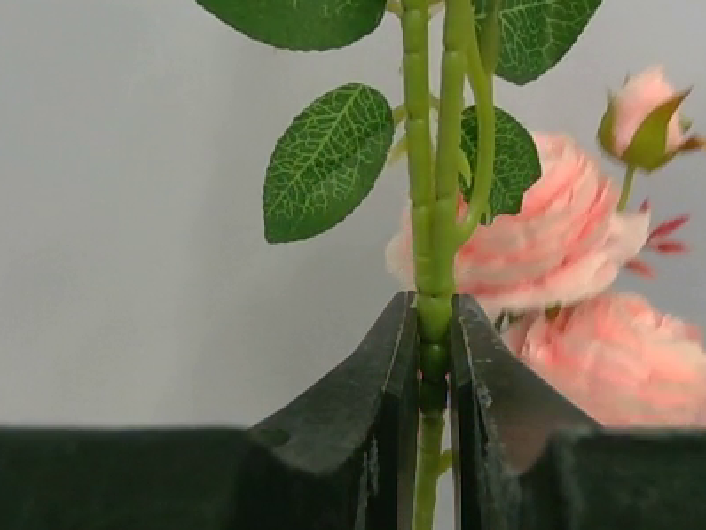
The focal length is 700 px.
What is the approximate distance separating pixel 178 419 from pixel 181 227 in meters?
0.116

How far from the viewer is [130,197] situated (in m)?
0.334

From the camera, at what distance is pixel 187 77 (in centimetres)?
30.5

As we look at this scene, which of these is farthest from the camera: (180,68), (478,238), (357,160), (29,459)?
(180,68)

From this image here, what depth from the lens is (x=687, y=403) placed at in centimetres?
18.7

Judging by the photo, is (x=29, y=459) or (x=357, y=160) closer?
(x=29, y=459)

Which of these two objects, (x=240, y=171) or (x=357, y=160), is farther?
(x=240, y=171)

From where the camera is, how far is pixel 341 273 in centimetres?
34.5

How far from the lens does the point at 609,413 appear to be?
191 mm

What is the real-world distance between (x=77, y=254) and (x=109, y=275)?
0.018 metres

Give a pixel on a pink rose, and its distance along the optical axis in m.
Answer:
[545, 226], 0.193 m

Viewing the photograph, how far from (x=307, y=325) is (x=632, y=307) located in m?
0.188

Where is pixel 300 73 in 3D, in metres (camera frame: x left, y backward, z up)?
(0.022, -0.300, 0.083)

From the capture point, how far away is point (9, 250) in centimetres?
35.3

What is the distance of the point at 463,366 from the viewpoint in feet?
0.337

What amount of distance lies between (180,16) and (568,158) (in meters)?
0.179

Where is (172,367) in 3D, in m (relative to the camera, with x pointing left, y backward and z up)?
(0.092, -0.379, -0.053)

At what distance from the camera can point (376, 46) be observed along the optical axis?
29.2 cm
